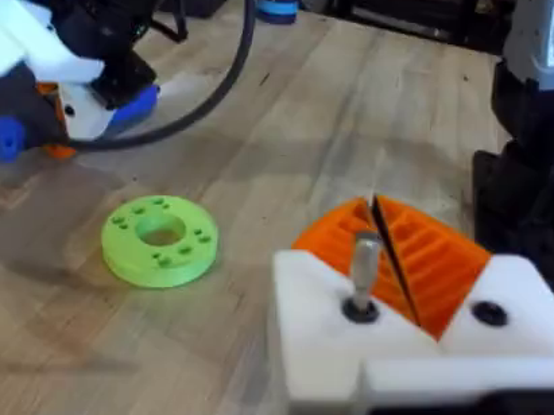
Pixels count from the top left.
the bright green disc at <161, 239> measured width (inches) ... 3.3
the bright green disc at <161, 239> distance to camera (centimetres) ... 39.3
